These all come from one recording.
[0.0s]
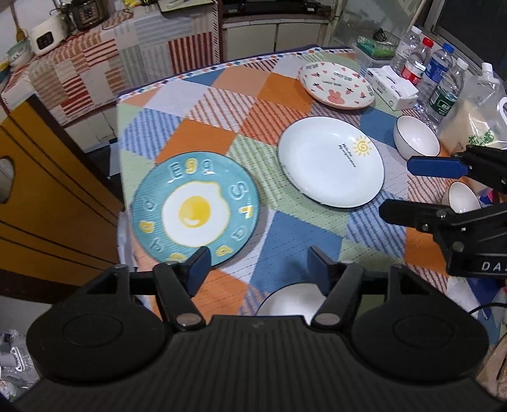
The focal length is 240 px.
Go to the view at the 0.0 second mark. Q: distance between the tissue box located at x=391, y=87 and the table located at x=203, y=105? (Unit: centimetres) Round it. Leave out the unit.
47
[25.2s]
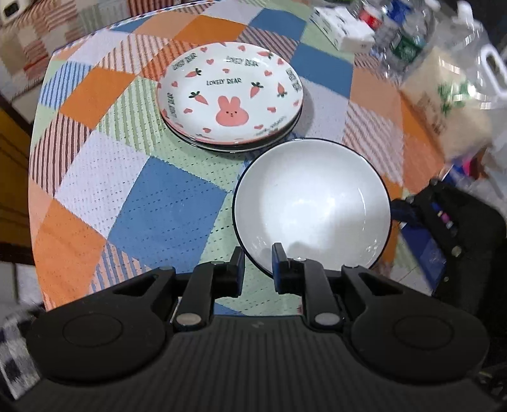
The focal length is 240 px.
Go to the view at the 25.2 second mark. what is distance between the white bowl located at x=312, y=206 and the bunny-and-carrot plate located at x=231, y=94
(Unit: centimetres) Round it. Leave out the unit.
21
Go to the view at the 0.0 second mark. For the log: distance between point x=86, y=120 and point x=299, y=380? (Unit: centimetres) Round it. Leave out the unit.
157
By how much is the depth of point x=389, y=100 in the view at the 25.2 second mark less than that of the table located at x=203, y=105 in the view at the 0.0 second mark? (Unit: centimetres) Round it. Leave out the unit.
9
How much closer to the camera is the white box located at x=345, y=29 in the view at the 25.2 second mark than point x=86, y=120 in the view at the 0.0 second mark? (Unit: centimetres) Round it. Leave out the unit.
72
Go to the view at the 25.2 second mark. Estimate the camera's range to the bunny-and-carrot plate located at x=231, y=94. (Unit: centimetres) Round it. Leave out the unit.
31
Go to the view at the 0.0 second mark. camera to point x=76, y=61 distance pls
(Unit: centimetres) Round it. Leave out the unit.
79
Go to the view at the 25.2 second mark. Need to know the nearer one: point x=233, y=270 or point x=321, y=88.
point x=233, y=270
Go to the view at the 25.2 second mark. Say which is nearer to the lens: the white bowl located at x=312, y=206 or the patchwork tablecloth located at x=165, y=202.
white bowl
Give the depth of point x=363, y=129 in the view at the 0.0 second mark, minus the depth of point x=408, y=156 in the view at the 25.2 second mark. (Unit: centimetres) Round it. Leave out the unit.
12
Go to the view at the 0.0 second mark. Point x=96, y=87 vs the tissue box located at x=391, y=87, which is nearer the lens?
tissue box located at x=391, y=87
